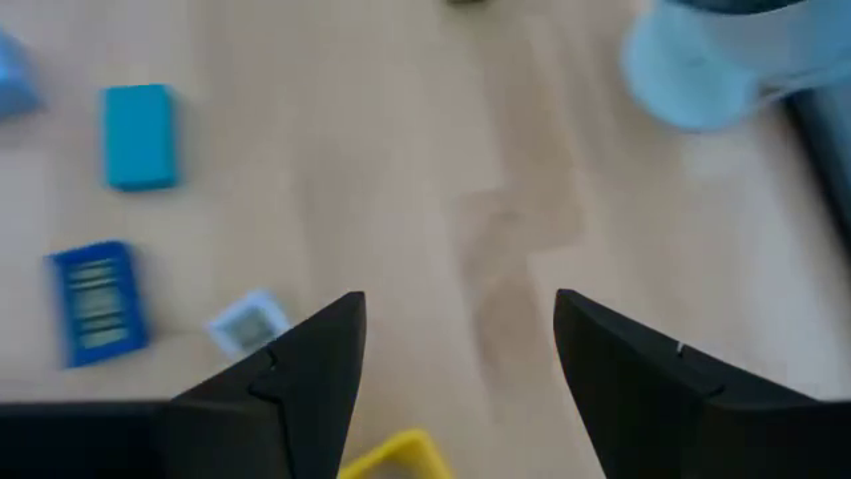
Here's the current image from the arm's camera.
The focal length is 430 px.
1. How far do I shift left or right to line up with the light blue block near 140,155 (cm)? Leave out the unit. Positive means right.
-17.5
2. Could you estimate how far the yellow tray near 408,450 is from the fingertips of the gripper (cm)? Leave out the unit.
13.8
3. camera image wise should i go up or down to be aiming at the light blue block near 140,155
up
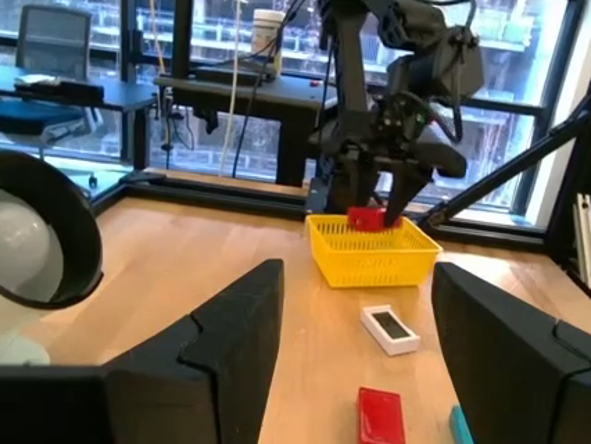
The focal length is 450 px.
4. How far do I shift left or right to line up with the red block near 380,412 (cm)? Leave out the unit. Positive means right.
+4.0
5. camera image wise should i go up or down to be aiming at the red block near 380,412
down
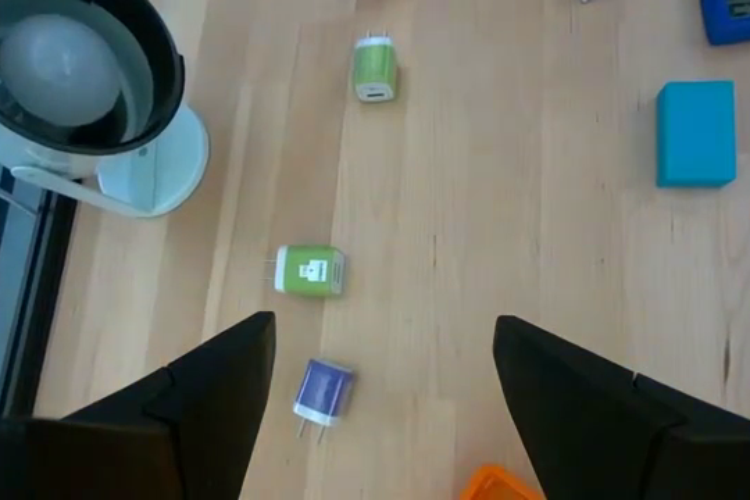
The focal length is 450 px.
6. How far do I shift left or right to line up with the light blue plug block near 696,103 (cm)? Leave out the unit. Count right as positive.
+20.0
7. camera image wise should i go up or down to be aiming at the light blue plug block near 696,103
up
